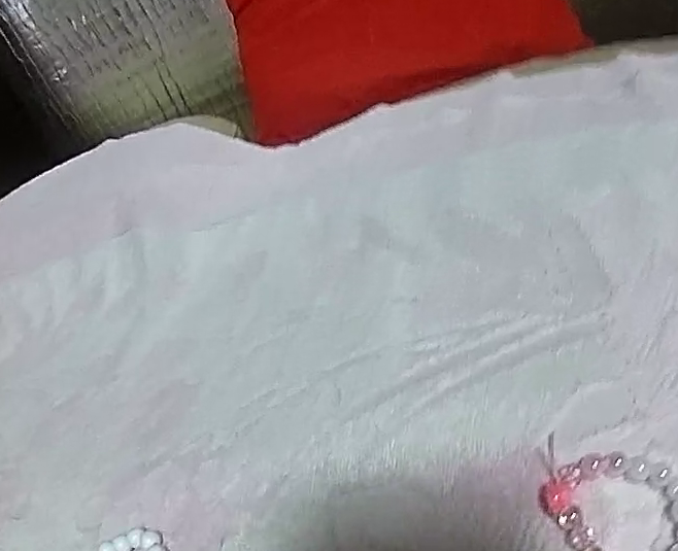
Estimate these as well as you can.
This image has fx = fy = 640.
Please identify which of the point at (82, 321) and the point at (571, 124) is nearest the camera. The point at (571, 124)
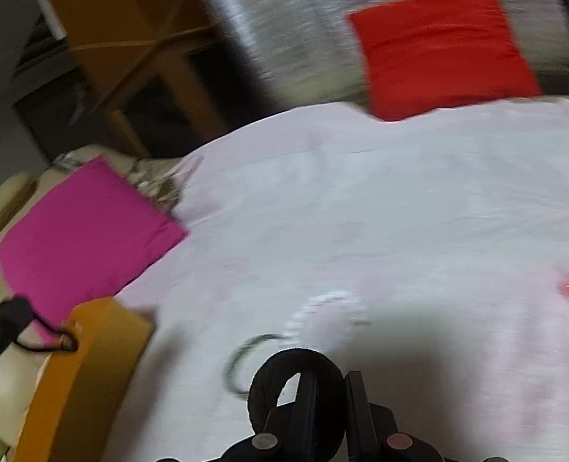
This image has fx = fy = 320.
Please identify which of the point at (540, 457) and the point at (254, 254) is nearest the camera. The point at (540, 457)
